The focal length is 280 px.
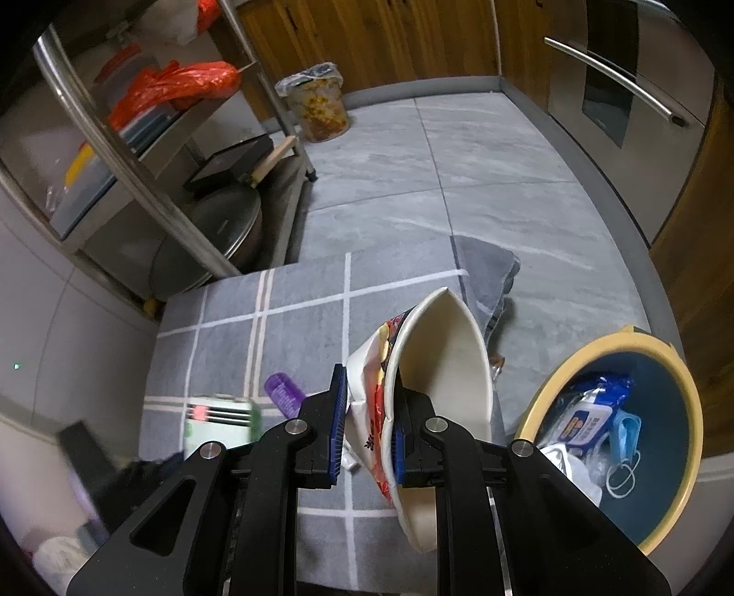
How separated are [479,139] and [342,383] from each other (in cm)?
99.8

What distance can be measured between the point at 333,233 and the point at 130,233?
576 mm

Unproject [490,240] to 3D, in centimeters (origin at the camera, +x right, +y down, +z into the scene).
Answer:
(28.3, -14.7, 59.9)

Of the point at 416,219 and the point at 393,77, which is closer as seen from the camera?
the point at 416,219

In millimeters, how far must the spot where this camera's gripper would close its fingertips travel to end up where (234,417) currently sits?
155

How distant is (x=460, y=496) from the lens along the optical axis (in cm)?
5.0

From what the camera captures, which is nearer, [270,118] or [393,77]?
[393,77]

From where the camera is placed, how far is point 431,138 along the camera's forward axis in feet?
2.818

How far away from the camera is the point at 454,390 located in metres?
0.137

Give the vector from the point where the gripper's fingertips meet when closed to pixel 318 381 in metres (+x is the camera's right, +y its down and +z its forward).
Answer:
(-0.055, 0.049, 0.168)

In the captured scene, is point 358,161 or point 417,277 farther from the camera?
point 358,161

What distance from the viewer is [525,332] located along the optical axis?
0.481 m

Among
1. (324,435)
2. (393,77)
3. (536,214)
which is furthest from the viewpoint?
(393,77)

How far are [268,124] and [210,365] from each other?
4.475ft

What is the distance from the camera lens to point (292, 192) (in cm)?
70.3

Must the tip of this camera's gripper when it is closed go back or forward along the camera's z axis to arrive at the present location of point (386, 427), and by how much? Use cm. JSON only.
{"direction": "back", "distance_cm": 4.7}

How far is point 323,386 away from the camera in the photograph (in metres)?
0.294

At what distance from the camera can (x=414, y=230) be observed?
26.33 inches

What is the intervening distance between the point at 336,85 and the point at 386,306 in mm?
1003

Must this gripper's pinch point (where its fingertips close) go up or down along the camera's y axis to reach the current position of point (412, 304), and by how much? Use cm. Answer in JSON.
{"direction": "up", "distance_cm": 3.6}

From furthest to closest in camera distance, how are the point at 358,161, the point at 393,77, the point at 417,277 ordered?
the point at 393,77
the point at 358,161
the point at 417,277

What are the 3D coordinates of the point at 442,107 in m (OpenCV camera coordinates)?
(0.321, -0.839, 0.970)

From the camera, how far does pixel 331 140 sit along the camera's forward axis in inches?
40.10

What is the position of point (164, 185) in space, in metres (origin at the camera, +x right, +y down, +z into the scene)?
(-0.624, -0.363, 0.646)

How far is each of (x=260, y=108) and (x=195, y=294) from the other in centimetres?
121.4

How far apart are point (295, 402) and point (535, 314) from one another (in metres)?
0.470

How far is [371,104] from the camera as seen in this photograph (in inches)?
43.76
